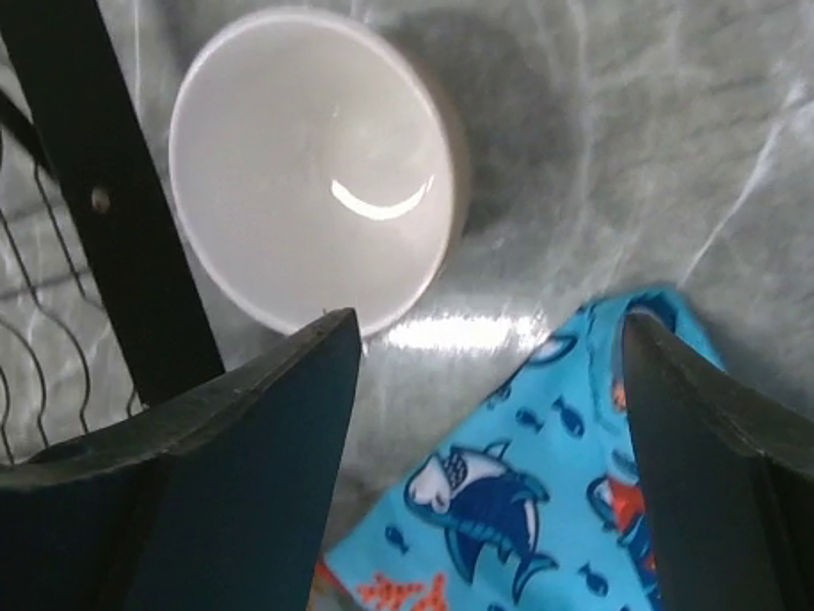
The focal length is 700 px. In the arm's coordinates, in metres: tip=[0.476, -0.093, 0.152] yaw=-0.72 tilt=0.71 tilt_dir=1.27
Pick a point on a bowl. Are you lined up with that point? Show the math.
Bowl: at (317, 153)
Where the gripper would land if it went straight down: (617, 208)
Error right in the picture ≈ -0.135 m
Error up in the picture ≈ 0.017 m
Picture right, in the arm's axes = (cos(yaw), sin(yaw)) = (cos(-0.72), sin(-0.72)) = (0.752, -0.659)
Picture up, in the arm's axes = (-sin(yaw), cos(yaw)) = (0.659, 0.752)
Move = error right * picture right + error up * picture up = -0.135 * (0.752, -0.659) + 0.017 * (0.659, 0.752) = (-0.090, 0.102) m
Target = tip + move = (0.476, -0.093) + (-0.090, 0.102) = (0.386, 0.009) m
Distance to move = sqrt((-0.090)^2 + 0.102^2) = 0.136 m
Lined up (within 0.02 m)? 0.136 >= 0.02, so no
